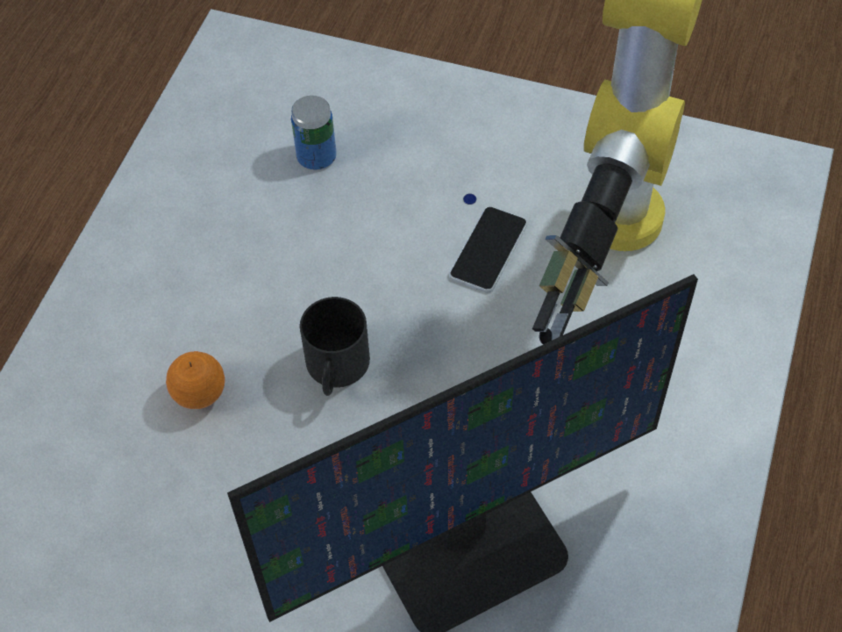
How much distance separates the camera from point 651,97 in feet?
5.156

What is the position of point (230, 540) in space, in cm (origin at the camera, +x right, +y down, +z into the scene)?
(-24.9, 29.3, 172.0)

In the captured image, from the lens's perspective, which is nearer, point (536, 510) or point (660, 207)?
point (536, 510)

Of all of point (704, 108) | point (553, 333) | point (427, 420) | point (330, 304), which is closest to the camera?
point (427, 420)

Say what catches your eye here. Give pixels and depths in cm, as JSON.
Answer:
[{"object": "jar", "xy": [313, 132], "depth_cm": 198.3}, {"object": "mug", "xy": [335, 333], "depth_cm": 188.8}]

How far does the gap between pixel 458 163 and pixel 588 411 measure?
64.2 cm

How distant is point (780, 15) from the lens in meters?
3.302

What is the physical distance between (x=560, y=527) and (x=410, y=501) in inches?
12.05

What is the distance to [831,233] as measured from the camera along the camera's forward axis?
292.7 cm

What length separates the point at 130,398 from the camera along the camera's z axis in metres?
1.840

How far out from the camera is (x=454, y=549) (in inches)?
66.79

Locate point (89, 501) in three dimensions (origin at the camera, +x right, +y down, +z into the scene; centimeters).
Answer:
(-44.1, 24.7, 175.4)

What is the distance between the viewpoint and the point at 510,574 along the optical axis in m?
1.677

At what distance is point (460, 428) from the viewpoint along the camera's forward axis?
1.412 meters

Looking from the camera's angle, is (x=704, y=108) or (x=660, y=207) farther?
(x=704, y=108)

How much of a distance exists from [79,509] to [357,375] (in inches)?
16.31

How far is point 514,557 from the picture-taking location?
1.689 meters

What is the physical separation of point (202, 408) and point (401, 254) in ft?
1.241
